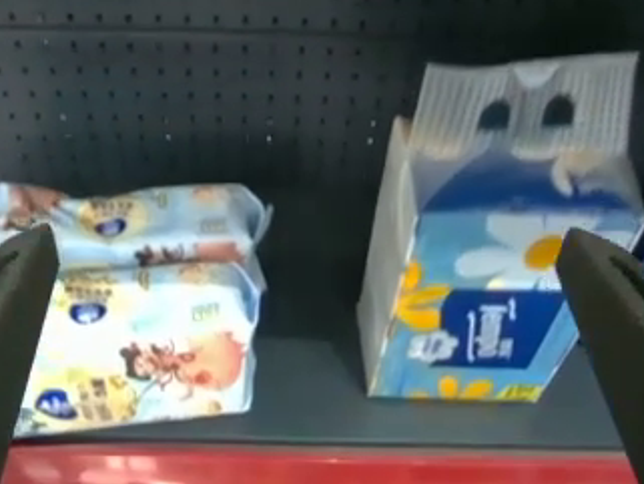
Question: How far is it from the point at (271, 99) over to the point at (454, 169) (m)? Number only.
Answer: 0.261

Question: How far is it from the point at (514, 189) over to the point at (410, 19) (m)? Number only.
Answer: 0.235

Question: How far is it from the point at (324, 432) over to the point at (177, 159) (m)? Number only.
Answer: 0.317

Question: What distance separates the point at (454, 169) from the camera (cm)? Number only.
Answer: 41.1

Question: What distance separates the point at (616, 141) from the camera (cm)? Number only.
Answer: 43.2

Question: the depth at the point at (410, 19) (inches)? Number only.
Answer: 22.7

